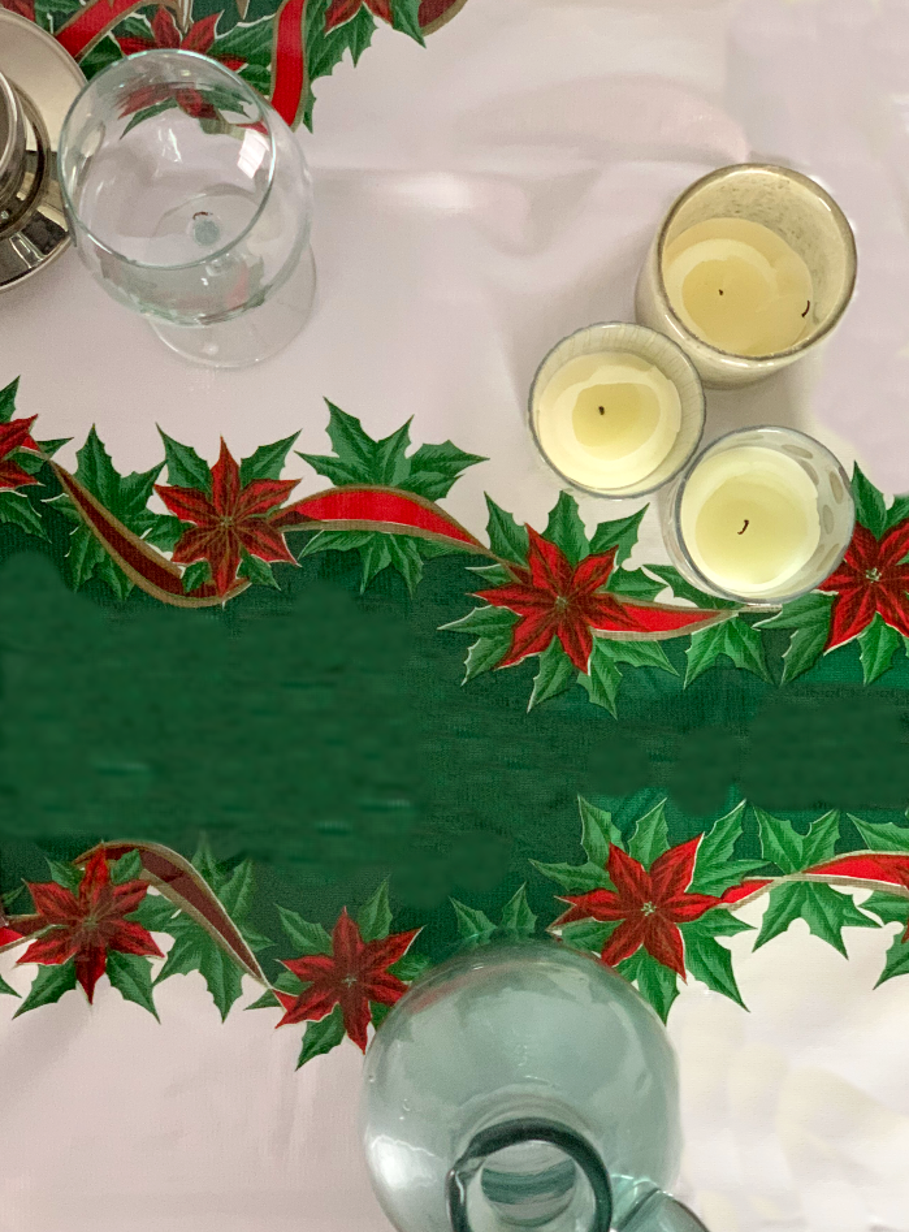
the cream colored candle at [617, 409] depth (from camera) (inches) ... 19.6
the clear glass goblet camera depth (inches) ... 19.6
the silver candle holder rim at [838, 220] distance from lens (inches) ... 18.7
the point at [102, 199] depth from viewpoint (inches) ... 19.5
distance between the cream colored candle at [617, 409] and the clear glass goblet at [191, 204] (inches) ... 6.7
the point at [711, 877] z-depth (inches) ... 20.5
